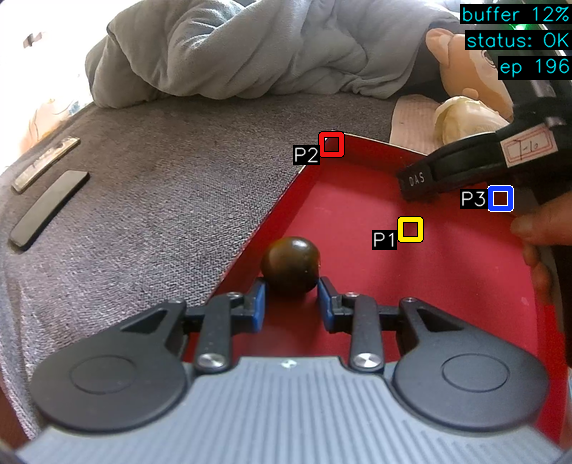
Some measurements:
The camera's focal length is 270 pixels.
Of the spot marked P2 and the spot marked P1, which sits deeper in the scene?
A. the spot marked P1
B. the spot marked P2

B

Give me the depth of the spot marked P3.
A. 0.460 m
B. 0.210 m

B

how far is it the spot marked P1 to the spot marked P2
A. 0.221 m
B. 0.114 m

B

